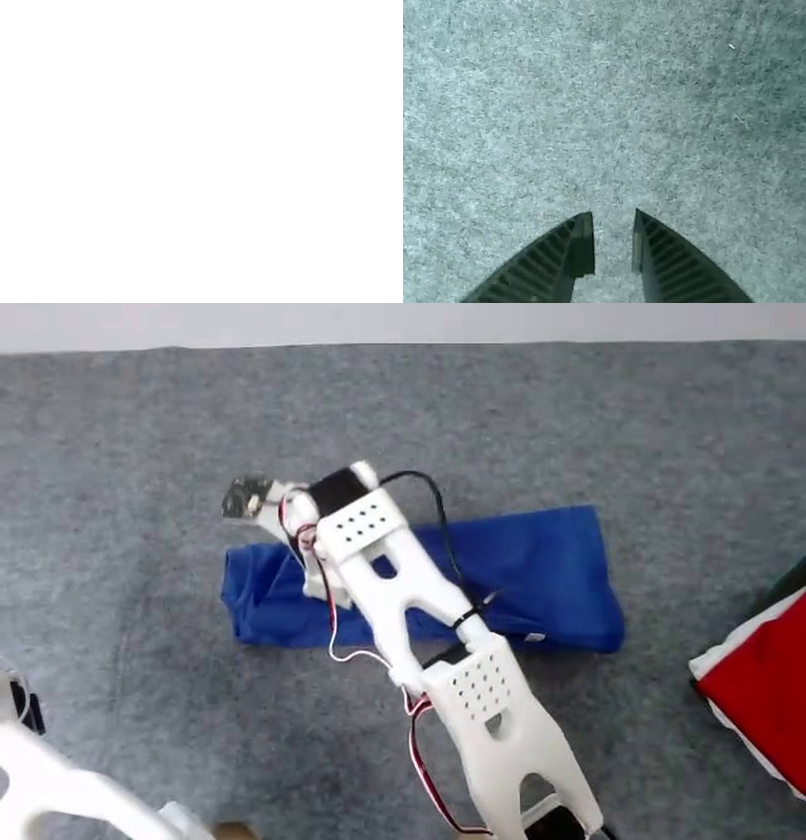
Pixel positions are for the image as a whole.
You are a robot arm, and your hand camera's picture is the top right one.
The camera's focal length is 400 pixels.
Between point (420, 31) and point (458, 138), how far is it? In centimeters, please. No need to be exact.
Around 6 centimeters.
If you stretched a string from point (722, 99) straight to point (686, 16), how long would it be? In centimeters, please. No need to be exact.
Around 4 centimeters.
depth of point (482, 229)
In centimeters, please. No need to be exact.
Around 24 centimeters.
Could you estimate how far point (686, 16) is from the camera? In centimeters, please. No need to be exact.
Around 20 centimeters.
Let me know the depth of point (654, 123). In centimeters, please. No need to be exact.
Around 21 centimeters.
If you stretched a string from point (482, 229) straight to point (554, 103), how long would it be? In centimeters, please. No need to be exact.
Around 9 centimeters.
